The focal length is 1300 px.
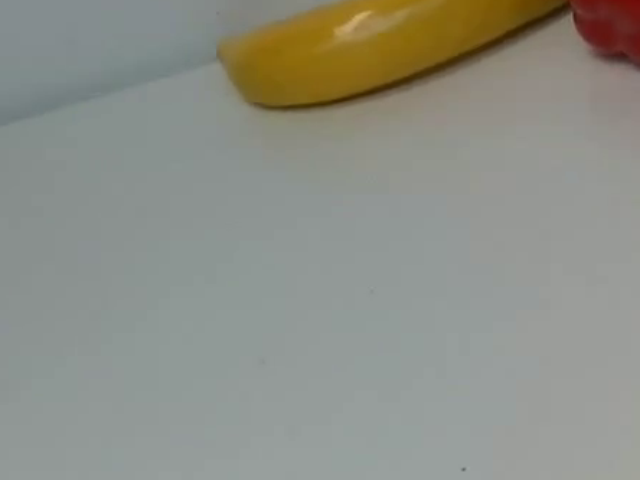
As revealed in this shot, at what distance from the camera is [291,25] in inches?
19.66

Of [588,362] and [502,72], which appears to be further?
[502,72]

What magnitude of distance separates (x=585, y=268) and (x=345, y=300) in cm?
7.1

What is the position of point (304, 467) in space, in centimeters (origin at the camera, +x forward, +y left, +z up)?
(34.9, 0.4, -6.1)

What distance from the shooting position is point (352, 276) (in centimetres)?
41.5

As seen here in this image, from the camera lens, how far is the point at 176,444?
0.370 m

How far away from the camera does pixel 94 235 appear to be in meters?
0.477

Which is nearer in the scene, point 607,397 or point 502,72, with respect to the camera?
point 607,397

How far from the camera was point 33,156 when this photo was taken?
54.5 centimetres

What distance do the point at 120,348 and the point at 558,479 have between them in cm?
15.5

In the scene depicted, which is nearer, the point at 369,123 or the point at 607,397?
the point at 607,397

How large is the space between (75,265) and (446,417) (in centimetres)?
17.0

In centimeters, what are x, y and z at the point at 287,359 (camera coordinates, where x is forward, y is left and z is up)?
(38.9, 1.0, -3.6)

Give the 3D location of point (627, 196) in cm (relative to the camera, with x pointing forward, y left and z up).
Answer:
(41.1, -9.3, 1.3)

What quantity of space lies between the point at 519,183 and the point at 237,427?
0.422 ft

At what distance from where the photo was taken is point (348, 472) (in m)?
0.344

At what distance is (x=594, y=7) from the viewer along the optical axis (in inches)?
17.71

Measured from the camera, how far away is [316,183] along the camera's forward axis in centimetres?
46.6

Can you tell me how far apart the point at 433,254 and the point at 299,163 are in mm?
86

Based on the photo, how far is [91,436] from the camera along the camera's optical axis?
38.4 cm

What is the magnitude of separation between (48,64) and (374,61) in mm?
155
